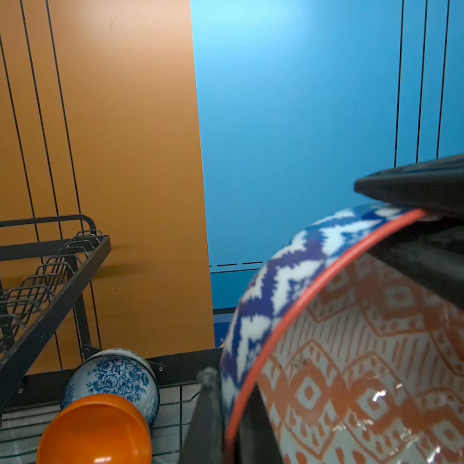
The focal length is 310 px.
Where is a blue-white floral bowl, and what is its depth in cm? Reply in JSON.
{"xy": [116, 372], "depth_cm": 37.3}
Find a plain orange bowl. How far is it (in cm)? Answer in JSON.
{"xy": [94, 446], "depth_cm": 33.8}
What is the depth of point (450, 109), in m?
0.510
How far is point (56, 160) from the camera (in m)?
0.489
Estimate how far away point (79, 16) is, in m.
0.450
